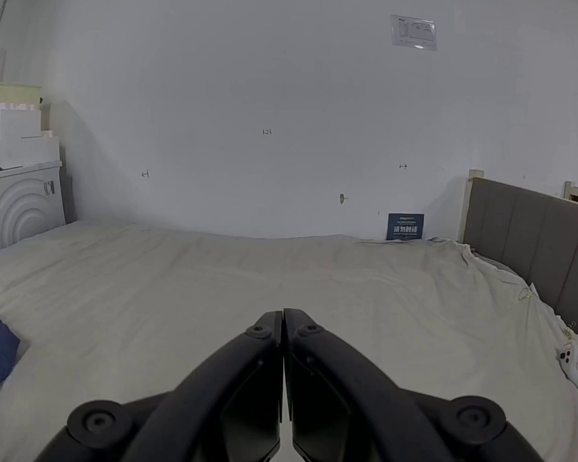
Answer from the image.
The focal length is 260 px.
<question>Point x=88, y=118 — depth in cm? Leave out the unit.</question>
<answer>114.3</answer>
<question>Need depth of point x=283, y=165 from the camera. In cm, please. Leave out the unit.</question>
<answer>112.5</answer>
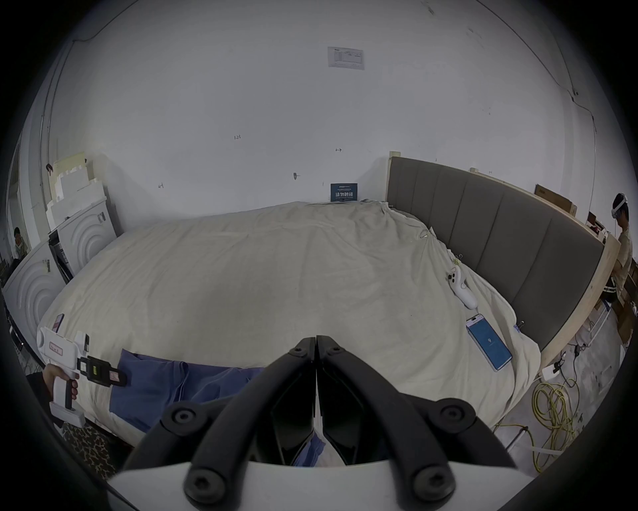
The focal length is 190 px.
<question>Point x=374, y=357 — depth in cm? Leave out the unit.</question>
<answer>31.9</answer>
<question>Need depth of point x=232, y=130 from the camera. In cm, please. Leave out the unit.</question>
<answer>89.4</answer>
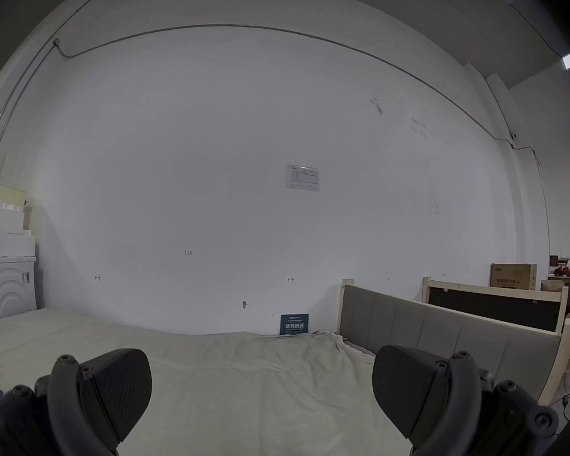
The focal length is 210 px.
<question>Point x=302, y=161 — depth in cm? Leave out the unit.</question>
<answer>133.4</answer>
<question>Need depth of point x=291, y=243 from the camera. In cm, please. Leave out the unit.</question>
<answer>125.0</answer>
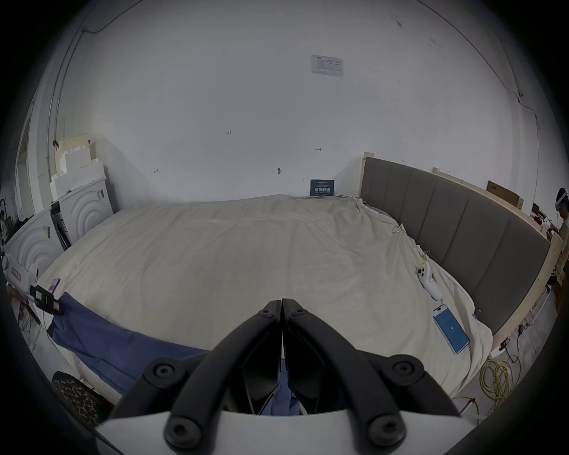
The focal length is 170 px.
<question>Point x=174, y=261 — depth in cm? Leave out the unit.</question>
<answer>50.6</answer>
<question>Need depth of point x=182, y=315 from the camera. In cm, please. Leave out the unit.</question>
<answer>33.3</answer>
